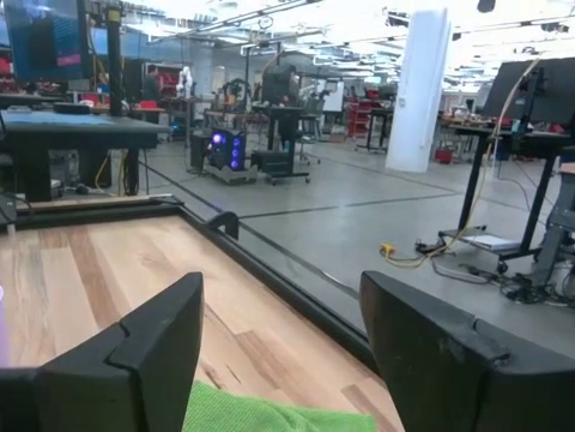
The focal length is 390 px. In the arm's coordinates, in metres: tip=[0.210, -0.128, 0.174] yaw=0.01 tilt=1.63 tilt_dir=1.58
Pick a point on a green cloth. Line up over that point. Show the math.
Green cloth: at (221, 412)
Where the gripper would land: below the image
Gap right in the image ≈ -0.008 m
Gap up in the image ≈ 0.107 m
Image right, in the arm's axes = (cos(yaw), sin(yaw)) = (cos(0.01), sin(0.01)) = (1.000, 0.010)
Image up, in the arm's axes = (-sin(yaw), cos(yaw)) = (-0.010, 1.000)
Move = gap right * image right + gap up * image up = -0.008 * (1.000, 0.010) + 0.107 * (-0.010, 1.000) = (-0.009, 0.107) m
Target = tip + move = (0.210, -0.128) + (-0.009, 0.107) = (0.201, -0.021) m
Length of the move = sqrt((-0.009)^2 + 0.107^2) = 0.107 m
Lined up before the move (within 0.02 m)? 0.107 >= 0.02, so no
